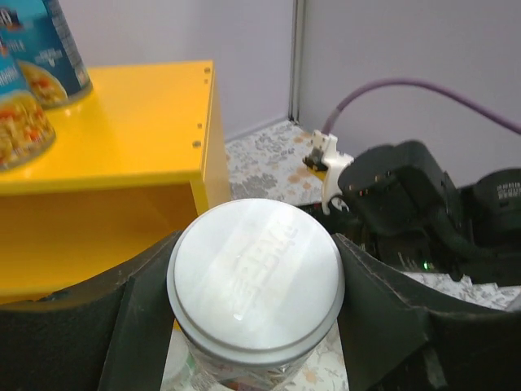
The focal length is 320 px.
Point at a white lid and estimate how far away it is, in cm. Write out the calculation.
Pixel: (256, 273)
Opposite edges: (167, 282), (343, 282)
Span in the image = 343 − 167 = 176 px
True span ≈ 6.2 cm
Distance from the camera = focal length × true span / span in the image = 320 × 6.2 / 176 = 11.3 cm
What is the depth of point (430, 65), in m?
0.609
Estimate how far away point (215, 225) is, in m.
0.125
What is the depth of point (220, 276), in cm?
11.0
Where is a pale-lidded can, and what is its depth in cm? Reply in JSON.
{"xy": [35, 32], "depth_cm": 29.5}
